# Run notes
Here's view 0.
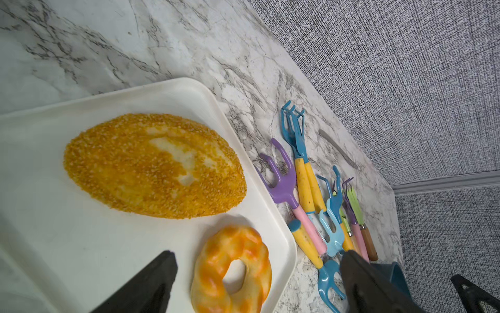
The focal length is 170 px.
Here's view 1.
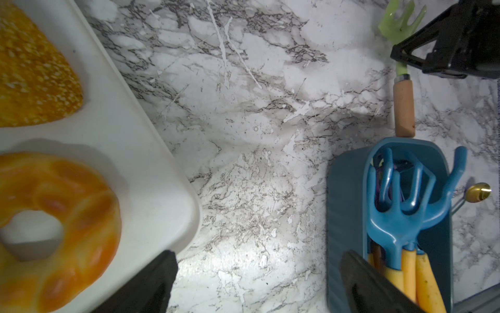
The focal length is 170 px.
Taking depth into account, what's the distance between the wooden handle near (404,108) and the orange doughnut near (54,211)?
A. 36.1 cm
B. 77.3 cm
A

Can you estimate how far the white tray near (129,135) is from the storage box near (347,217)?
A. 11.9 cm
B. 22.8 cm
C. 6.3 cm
B

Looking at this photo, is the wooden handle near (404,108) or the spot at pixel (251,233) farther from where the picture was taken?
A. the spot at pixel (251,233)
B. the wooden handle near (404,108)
B

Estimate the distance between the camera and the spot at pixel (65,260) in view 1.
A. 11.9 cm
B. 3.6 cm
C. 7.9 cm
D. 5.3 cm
A

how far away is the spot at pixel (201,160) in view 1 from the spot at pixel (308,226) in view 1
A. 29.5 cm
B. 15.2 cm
B

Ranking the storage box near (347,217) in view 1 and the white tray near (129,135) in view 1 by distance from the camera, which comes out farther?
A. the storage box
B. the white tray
A

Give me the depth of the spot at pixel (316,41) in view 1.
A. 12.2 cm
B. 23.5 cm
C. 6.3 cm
B

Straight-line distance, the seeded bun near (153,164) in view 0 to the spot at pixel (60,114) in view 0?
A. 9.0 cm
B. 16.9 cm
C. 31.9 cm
A

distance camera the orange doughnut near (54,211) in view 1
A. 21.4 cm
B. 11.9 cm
B

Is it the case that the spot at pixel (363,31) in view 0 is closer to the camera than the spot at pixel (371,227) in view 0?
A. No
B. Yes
B

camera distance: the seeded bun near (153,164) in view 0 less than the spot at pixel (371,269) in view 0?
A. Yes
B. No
B

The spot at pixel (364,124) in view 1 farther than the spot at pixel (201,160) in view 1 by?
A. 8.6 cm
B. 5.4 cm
A

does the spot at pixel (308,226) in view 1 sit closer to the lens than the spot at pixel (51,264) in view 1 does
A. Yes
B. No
B

